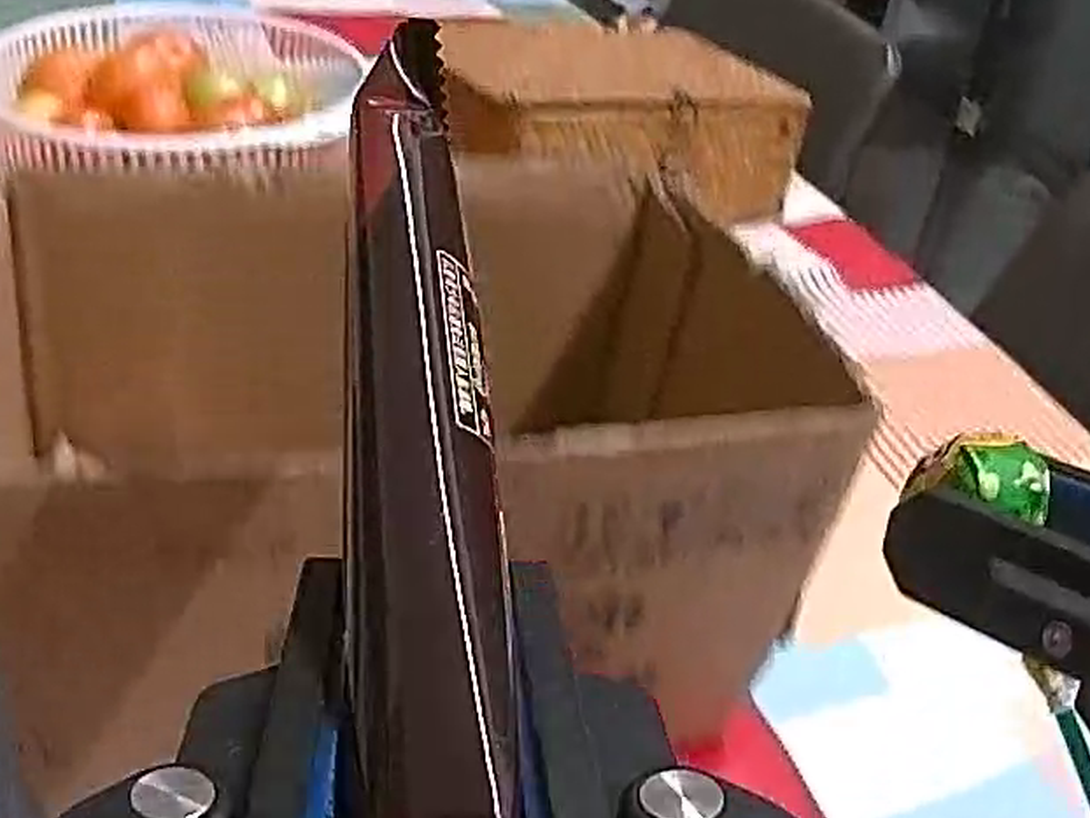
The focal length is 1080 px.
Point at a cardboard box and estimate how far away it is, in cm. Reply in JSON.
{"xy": [149, 358], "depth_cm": 36.7}
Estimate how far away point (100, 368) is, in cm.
36.4
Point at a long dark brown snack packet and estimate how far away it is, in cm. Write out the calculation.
Location: (431, 627)
Edges: (345, 548), (502, 545)
Apparent size = √((502 − 345)² + (548 − 545)²) = 157 px
Real size ≈ 1.4 cm
Distance = focal length × real size / apparent size = 1080 × 1.4 / 157 = 9.6 cm
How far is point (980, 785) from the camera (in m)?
0.334
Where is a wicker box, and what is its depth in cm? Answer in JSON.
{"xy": [528, 90], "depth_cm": 62.1}
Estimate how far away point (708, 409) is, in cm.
36.0
